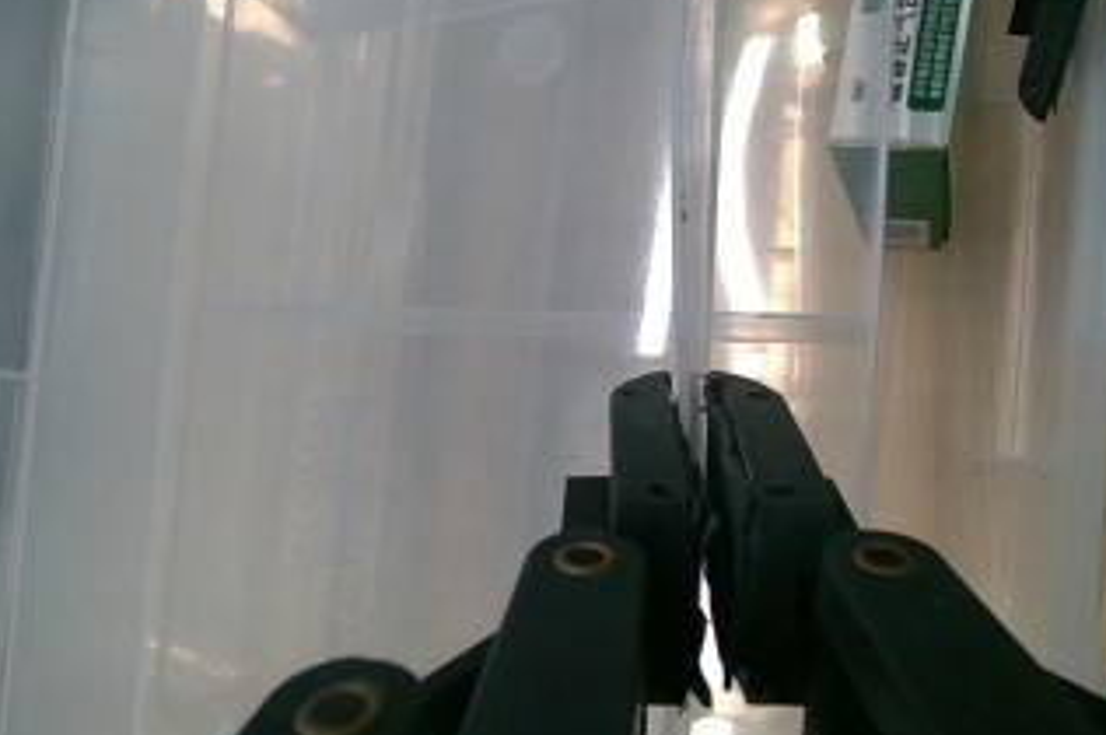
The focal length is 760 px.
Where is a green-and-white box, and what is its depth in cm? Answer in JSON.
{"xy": [925, 26], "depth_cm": 17.6}
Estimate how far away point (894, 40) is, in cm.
17.8
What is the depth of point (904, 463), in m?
0.261
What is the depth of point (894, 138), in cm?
17.8
